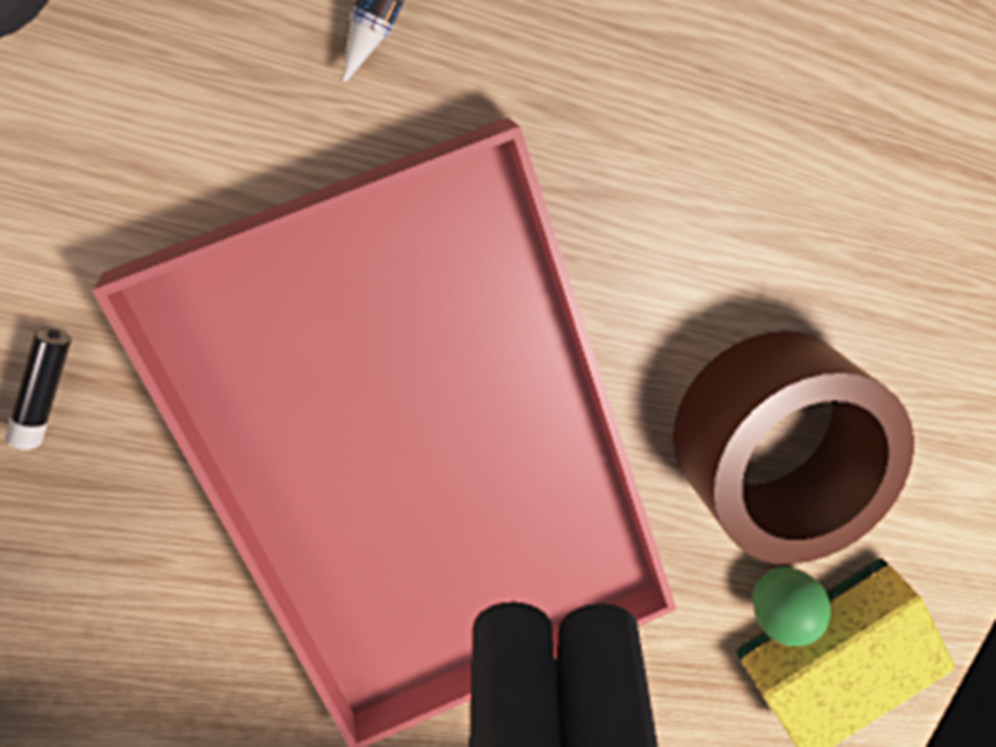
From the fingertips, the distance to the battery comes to 308 mm.
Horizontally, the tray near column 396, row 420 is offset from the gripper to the left.
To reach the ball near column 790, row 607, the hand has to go right.
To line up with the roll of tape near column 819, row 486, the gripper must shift right.
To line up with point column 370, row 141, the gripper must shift left.
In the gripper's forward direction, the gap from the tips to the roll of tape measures 265 mm.
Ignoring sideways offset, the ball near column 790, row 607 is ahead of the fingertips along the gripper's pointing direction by 238 mm.
